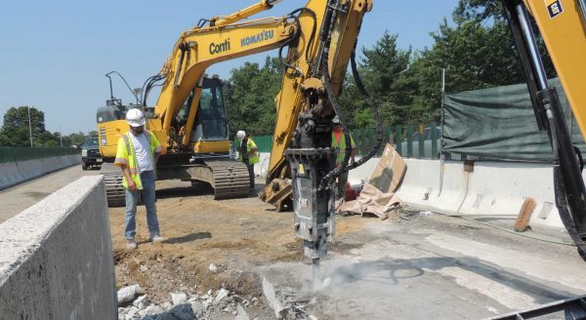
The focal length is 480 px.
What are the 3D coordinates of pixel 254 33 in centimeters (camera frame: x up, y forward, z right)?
(222, 849, -68)

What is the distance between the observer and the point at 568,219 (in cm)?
299

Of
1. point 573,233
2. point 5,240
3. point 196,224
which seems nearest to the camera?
point 5,240

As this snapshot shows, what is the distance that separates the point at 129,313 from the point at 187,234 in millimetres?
3162

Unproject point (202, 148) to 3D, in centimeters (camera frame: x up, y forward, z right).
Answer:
(28, 1221, -228)

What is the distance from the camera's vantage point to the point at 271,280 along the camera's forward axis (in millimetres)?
4812

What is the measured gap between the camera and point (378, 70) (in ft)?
139

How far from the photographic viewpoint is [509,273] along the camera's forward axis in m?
4.84

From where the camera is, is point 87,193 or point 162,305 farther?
point 162,305

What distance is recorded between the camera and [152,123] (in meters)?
11.7

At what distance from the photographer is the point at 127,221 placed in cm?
668

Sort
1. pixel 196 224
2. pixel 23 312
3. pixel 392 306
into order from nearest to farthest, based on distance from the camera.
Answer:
pixel 23 312 < pixel 392 306 < pixel 196 224

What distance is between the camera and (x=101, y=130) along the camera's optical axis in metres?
13.4

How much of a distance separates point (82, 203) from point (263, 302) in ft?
8.00

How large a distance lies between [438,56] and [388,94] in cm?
970

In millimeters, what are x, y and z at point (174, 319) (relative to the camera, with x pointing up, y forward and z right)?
(-1436, 4355, -1067)

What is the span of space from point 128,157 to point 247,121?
47862mm

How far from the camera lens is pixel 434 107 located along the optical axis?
122 feet

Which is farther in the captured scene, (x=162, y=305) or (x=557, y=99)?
(x=162, y=305)

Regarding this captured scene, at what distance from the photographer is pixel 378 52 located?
42.8 metres

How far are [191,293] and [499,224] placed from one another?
4.68 meters

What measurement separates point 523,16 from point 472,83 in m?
28.2

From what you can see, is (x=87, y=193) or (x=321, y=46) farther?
(x=321, y=46)
